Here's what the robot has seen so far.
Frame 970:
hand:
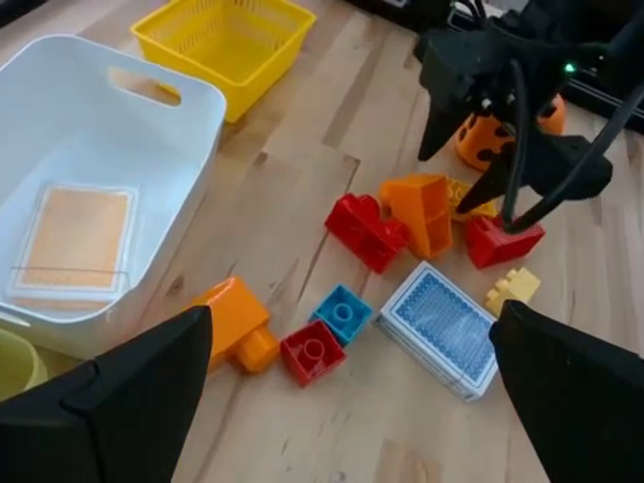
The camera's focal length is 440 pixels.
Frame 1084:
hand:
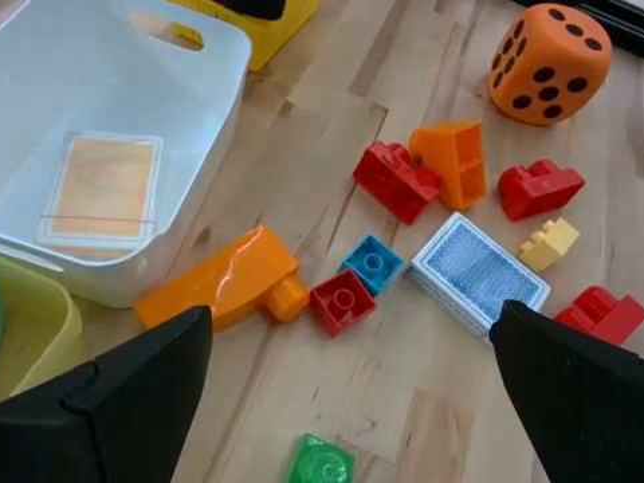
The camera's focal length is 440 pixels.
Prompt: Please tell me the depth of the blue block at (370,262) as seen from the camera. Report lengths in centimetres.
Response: Around 30.2 cm.

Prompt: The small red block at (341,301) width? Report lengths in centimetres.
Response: Around 3.8 cm.

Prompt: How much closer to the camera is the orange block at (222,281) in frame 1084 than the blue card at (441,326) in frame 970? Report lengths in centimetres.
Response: 5.8 cm.

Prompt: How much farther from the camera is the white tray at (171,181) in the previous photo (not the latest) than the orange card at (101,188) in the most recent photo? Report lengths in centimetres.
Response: 6.4 cm.

